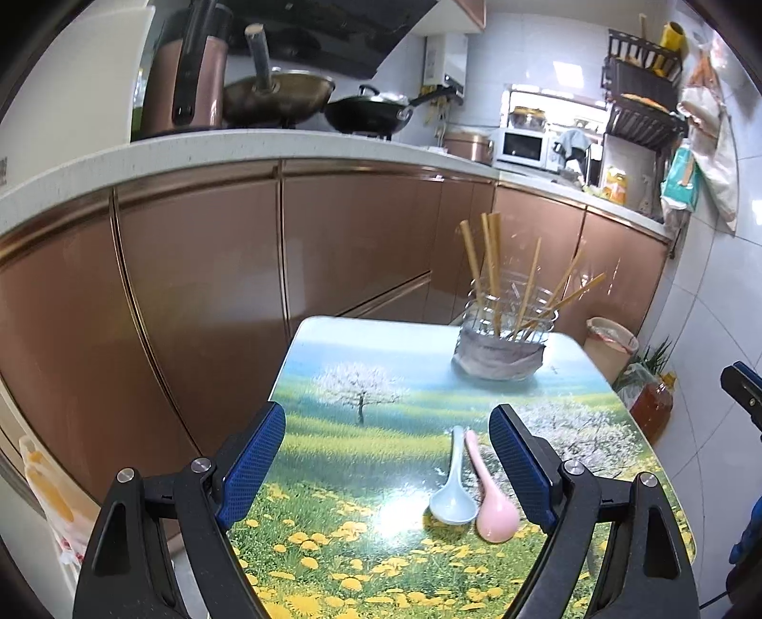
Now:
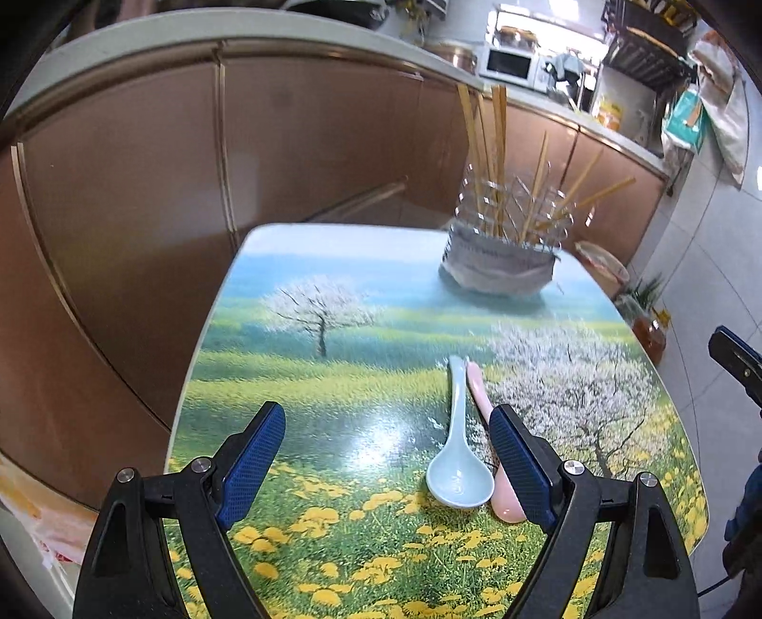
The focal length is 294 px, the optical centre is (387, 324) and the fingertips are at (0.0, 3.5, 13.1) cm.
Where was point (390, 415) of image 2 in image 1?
[408, 465]
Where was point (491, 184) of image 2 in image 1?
[489, 297]
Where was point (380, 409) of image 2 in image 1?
[401, 460]
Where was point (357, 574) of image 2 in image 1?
[376, 568]
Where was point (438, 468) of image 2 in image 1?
[439, 499]
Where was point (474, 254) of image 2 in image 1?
[477, 349]
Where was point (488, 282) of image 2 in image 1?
[489, 370]
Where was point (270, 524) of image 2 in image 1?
[317, 531]
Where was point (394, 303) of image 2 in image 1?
[415, 386]
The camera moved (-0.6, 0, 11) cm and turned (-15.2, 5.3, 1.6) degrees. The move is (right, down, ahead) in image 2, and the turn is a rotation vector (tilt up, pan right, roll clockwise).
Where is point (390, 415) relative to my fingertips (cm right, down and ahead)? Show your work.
Same point in image 1: (408, 465)
Lens distortion: too large to triangulate
Estimated depth ≈ 23.1 cm
Right of the camera ≈ 0.3 cm
Down from the camera ≈ 7.4 cm
Offset = (right, down, depth) - fingertips = (0.3, 7.4, 23.1) - (0.0, 3.5, 13.1) = (0.3, 3.9, 10.0) cm
Would the fingertips close on that exact spot? no
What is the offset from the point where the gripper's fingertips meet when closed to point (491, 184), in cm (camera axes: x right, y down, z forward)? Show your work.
Same point in image 1: (489, 297)
Lens distortion: too large to triangulate
Estimated depth ≈ 27.5 cm
Right of the camera ≈ 11.2 cm
Down from the camera ≈ -15.0 cm
Offset = (right, down, depth) - fingertips = (11.2, -15.0, 27.5) - (0.0, 3.5, 13.1) = (11.2, -18.5, 14.4) cm
Would the fingertips close on that exact spot? no
